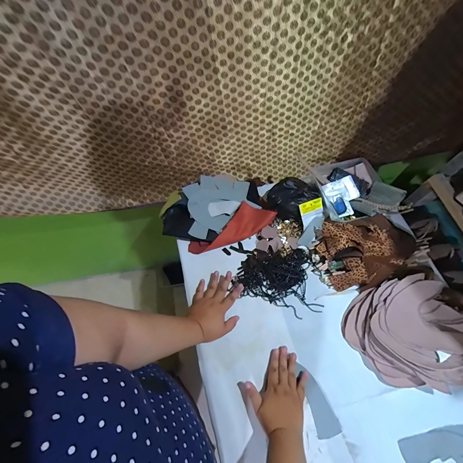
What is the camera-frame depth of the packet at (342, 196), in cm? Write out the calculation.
Edges: (335, 180), (349, 216)
True size across the line of sight ≈ 11.4 cm
Apparent size = sqrt((349 - 335)^2 + (216 - 180)^2) = 39 px
Focal length ≈ 240 px
Depth = focal length * true size / apparent size = 240 * 11.4 / 39 = 70.2 cm
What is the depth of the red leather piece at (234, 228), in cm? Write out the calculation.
Edges: (188, 251), (275, 212)
True size across the line of sight ≈ 27.2 cm
Apparent size = sqrt((275 - 188)^2 + (251 - 212)^2) = 95 px
Depth = focal length * true size / apparent size = 240 * 27.2 / 95 = 68.7 cm
